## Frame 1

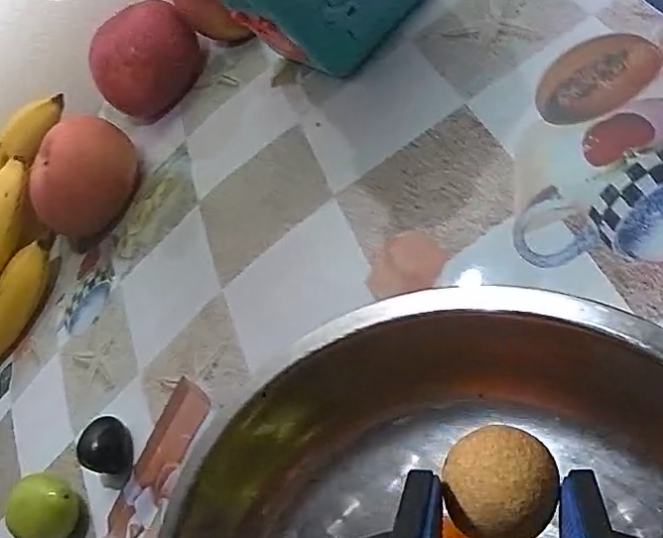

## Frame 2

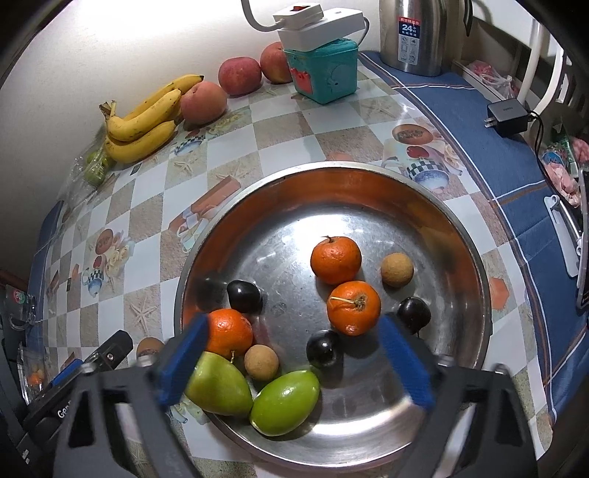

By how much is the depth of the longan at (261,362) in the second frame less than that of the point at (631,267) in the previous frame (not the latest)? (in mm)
35 mm

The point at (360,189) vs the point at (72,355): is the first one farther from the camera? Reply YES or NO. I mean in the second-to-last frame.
NO

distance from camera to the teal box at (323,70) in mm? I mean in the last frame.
about 207 mm

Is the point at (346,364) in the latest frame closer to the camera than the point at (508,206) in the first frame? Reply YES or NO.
YES

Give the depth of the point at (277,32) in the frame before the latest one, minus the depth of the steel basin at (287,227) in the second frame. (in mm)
78 mm

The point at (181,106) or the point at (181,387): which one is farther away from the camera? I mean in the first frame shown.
the point at (181,106)

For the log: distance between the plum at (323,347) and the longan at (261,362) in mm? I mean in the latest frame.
about 44 mm

